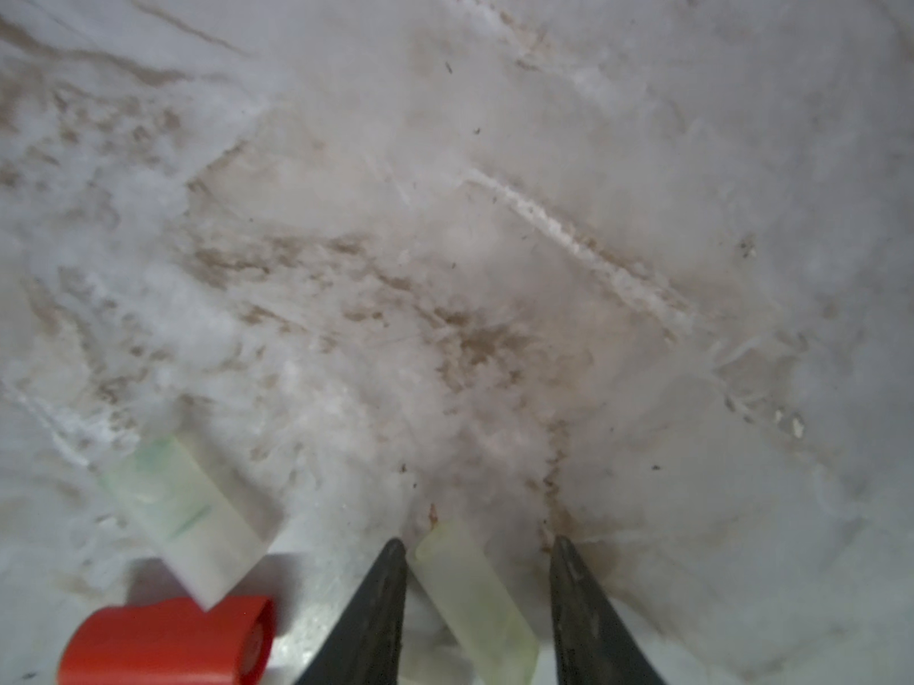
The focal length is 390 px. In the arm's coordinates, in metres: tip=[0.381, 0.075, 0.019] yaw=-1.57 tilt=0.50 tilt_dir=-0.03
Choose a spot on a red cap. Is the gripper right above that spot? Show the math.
Red cap: at (169, 643)
Going straight down, the gripper lands at: (475, 553)
Error right in the image ≈ -0.067 m
Error up in the image ≈ -0.011 m
Image right, in the arm's axes = (cos(yaw), sin(yaw)) = (cos(-1.57), sin(-1.57)) = (0.001, -1.000)
Image up, in the arm's axes = (-sin(yaw), cos(yaw)) = (1.000, 0.001)
Move = error right * image right + error up * image up = -0.067 * (0.001, -1.000) + (-0.011) * (1.000, 0.001) = (-0.011, 0.067) m
New position = tip + move = (0.381, 0.075) + (-0.011, 0.067) = (0.370, 0.142) m
Length of the move = sqrt((-0.011)^2 + 0.067^2) = 0.068 m
Lined up (within 0.02 m)? 0.068 >= 0.02, so no
